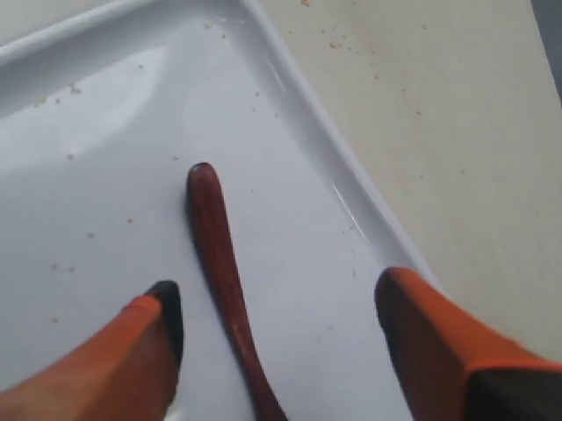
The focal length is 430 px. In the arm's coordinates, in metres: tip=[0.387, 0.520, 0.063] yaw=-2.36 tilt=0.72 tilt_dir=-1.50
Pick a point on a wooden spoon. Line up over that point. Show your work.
Wooden spoon: at (216, 237)
Where the gripper would land: (194, 296)
Offset right in the picture ≈ 0.006 m
Offset up in the picture ≈ 0.024 m
Picture right, in the arm's axes = (cos(yaw), sin(yaw)) = (cos(-2.36), sin(-2.36)) = (-0.710, -0.704)
Picture up, in the arm's axes = (-sin(yaw), cos(yaw)) = (0.704, -0.710)
Move = offset right × picture right + offset up × picture up = 0.006 × (-0.710, -0.704) + 0.024 × (0.704, -0.710) = (0.013, -0.021) m
Target = tip + move = (0.387, 0.520) + (0.013, -0.021) = (0.400, 0.499) m
Length of the move = √(0.013² + (-0.021)²) = 0.025 m
Lined up to begin with (within 0.02 m)? 0.025 ≥ 0.02, so no
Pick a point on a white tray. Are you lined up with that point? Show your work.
White tray: at (105, 132)
Where the gripper would land: (194, 296)
Offset right in the picture ≈ -0.040 m
Offset up in the picture ≈ 0.065 m
Picture right, in the arm's axes = (cos(yaw), sin(yaw)) = (cos(-2.36), sin(-2.36)) = (-0.710, -0.704)
Picture up, in the arm's axes = (-sin(yaw), cos(yaw)) = (0.704, -0.710)
Move = offset right × picture right + offset up × picture up = -0.040 × (-0.710, -0.704) + 0.065 × (0.704, -0.710) = (0.074, -0.018) m
Target = tip + move = (0.387, 0.520) + (0.074, -0.018) = (0.461, 0.502) m
Length of the move = √(0.074² + (-0.018)²) = 0.076 m
Lined up (within 0.02 m)? 0.076 ≥ 0.02, so no
